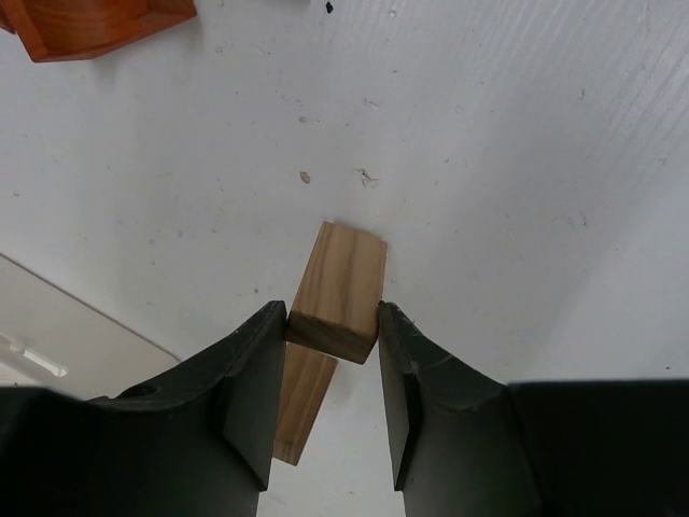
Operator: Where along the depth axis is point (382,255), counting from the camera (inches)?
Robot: 6.8 in
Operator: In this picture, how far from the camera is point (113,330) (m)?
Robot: 0.256 m
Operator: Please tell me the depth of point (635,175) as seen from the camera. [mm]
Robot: 152 mm
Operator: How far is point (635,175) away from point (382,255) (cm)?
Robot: 9.7 cm
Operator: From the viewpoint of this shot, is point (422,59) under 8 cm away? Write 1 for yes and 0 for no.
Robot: 0
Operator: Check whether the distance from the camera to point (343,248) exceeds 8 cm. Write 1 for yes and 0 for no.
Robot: 1
